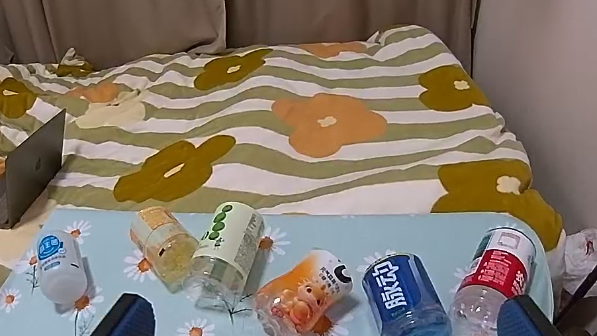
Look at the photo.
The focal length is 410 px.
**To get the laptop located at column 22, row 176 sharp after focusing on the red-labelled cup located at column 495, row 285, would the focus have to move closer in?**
no

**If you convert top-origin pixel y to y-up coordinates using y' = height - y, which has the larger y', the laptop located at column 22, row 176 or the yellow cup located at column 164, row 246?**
the laptop

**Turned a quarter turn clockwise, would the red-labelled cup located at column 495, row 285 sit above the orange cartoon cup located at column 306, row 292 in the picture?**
no

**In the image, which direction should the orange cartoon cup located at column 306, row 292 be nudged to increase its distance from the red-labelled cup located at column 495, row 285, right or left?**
left

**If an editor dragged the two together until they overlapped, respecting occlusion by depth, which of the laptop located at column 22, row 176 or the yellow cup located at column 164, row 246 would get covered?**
the laptop

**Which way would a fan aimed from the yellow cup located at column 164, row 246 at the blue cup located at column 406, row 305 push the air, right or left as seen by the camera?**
right

